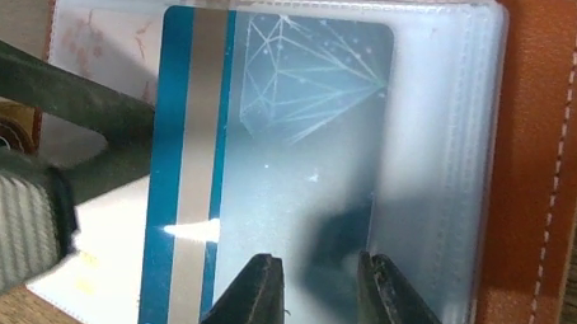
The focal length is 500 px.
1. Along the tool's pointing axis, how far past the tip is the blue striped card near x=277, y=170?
about 1.6cm
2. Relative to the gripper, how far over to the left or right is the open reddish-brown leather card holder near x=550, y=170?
right 3.7cm
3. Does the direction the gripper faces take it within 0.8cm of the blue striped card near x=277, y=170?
no
